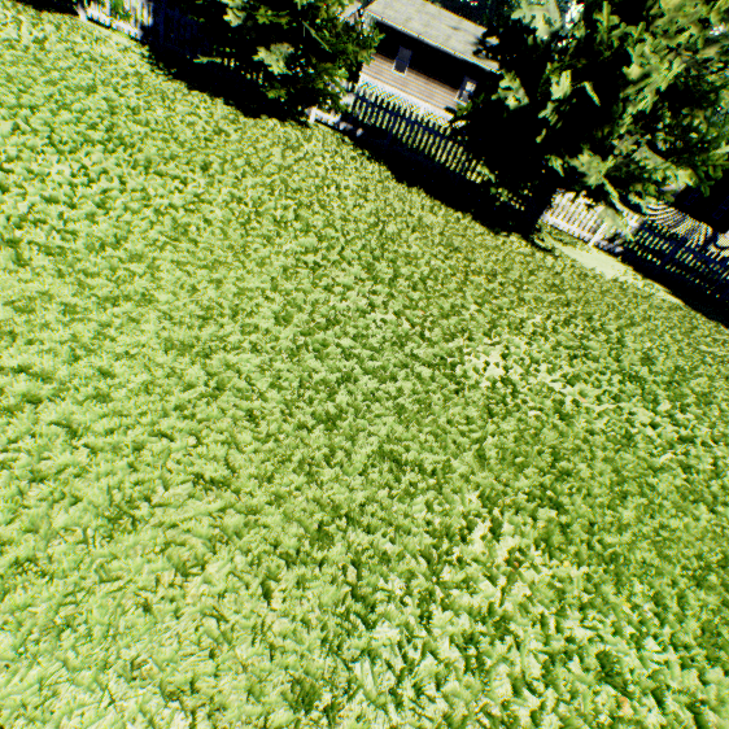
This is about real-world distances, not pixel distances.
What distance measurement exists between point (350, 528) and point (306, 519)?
0.30 meters

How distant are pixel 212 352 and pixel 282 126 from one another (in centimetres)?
947

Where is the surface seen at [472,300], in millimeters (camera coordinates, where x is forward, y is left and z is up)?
(6053, -1587, 937)

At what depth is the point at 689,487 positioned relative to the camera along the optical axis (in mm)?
4204

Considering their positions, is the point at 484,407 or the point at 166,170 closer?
the point at 484,407

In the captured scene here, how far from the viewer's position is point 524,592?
2662 millimetres

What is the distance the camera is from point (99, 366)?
278cm

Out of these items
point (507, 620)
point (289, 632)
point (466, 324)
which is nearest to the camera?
point (289, 632)

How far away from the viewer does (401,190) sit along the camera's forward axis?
991 cm

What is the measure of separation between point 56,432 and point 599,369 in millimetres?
6111

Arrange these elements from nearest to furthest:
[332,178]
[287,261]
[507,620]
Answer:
[507,620]
[287,261]
[332,178]

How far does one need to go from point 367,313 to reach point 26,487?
3370mm

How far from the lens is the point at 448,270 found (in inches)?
260

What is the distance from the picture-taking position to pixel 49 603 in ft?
5.72

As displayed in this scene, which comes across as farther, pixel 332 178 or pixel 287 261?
pixel 332 178

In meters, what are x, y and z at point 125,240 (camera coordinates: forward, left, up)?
(4.06, 2.32, 1.20)

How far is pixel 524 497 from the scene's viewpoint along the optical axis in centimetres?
333

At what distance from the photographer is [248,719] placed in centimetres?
173

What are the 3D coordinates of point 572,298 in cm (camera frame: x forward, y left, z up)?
(795, -401, 126)

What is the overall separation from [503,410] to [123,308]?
11.5 ft

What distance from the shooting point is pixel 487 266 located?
7540 mm

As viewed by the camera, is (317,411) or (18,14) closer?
(317,411)

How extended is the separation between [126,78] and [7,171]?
20.9 ft
